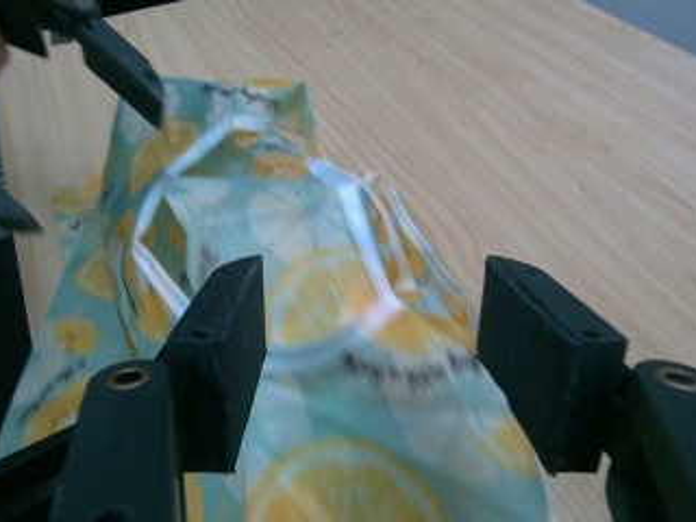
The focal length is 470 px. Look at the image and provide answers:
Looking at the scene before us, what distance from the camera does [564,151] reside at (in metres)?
0.36

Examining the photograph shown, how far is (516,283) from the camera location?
90 mm

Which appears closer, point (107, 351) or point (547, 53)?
point (107, 351)

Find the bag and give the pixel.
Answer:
(331, 294)

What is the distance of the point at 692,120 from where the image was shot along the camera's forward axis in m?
0.39

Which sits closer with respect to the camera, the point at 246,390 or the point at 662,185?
the point at 246,390

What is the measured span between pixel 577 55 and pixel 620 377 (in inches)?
18.74

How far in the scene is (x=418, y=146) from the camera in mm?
364

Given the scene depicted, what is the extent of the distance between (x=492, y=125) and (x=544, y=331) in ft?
1.11

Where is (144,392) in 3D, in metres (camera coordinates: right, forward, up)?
(-0.027, 0.061, -0.017)

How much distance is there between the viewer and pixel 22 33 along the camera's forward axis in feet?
0.61

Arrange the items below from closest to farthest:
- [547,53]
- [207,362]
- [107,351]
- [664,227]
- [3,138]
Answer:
[207,362] < [107,351] < [664,227] < [3,138] < [547,53]

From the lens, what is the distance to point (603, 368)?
0.07m

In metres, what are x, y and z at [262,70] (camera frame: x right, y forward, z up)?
(-0.079, 0.428, 0.173)

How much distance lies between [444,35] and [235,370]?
0.48 meters

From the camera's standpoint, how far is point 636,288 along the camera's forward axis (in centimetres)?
28.5

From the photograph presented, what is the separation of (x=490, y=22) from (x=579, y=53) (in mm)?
96

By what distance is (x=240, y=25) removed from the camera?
0.48 meters
